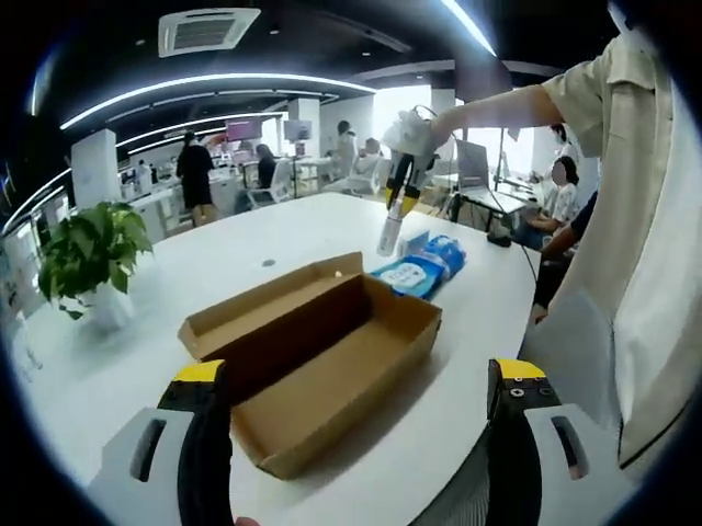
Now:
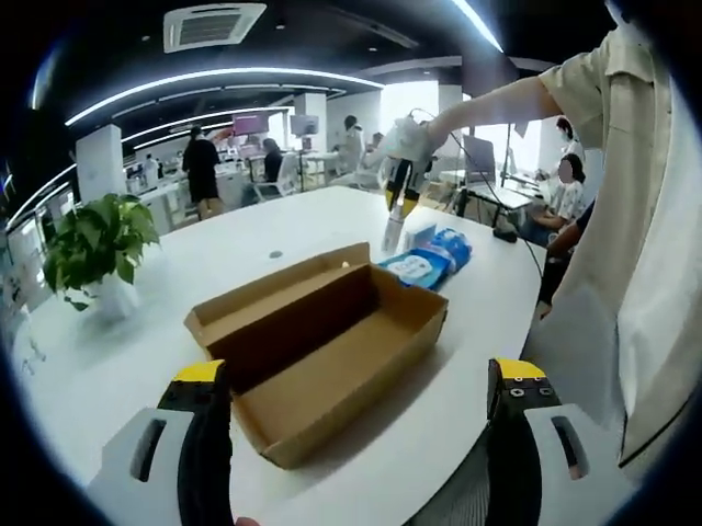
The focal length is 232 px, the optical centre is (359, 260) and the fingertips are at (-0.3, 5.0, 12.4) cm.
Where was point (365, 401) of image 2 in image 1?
[360, 413]
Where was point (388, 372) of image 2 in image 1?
[383, 382]
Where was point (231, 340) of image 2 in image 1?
[227, 351]
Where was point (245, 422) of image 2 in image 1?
[241, 434]
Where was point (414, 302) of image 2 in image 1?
[407, 312]
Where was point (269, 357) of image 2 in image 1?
[264, 368]
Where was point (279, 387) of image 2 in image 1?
[273, 399]
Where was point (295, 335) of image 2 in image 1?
[290, 346]
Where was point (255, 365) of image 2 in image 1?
[250, 375]
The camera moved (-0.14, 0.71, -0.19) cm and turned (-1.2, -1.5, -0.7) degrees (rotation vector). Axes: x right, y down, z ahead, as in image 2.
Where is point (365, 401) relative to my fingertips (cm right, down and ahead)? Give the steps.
Same point in image 1: (360, 413)
Lens distortion: too large to triangulate
Estimated depth ≈ 22.5 cm
Right of the camera ≈ 0.7 cm
Down from the camera ≈ 15.8 cm
Offset = (right, down, depth) − fingertips = (0.7, 15.8, 22.5) − (-0.3, 5.0, 12.4) = (1.0, 10.8, 10.1) cm
Between the fingers? no
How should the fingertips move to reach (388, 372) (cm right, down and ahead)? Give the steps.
Same point in image 1: (383, 382)
Lens distortion: small
With the camera's turn undone = (383, 382) rotated by (1.2, 1.5, 0.7) degrees = (387, 377)
Parallax in y = 377 − 372 = 5 px, too small to triangulate
Estimated depth ≈ 23.4 cm
Right of the camera ≈ 3.3 cm
Down from the camera ≈ 12.3 cm
Offset = (right, down, depth) − fingertips = (3.3, 12.3, 23.4) − (-0.3, 5.0, 12.4) = (3.6, 7.3, 11.0) cm
Between the fingers? no
